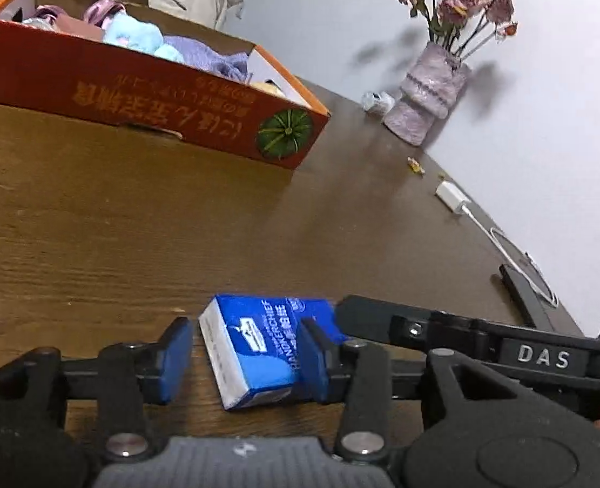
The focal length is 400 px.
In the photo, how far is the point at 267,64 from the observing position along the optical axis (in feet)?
1.609

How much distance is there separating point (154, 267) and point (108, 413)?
15.7cm

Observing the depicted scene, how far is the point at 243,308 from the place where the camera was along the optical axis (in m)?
0.191

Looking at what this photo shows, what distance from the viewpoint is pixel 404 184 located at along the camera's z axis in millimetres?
618

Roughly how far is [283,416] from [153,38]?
1.042 feet

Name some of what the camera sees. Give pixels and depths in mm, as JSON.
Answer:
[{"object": "brown table", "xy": [5, 213], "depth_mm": 178}, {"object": "blue tissue pack", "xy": [267, 348], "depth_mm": 179}]

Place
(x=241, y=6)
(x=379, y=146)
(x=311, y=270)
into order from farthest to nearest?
(x=241, y=6) > (x=379, y=146) > (x=311, y=270)

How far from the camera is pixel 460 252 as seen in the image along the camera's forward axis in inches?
20.69

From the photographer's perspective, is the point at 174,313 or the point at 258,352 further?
the point at 174,313

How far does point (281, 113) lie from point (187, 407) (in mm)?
278

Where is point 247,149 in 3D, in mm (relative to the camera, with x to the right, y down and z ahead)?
(-50, -91, 378)

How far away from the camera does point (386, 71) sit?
1091 millimetres

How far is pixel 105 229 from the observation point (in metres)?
0.215

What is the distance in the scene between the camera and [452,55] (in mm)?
789

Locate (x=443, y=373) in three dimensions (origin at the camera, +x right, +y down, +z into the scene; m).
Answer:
(0.036, 0.031, 0.091)

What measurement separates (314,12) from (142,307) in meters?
1.491

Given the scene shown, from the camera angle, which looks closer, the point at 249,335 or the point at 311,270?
the point at 249,335

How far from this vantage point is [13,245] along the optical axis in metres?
0.169
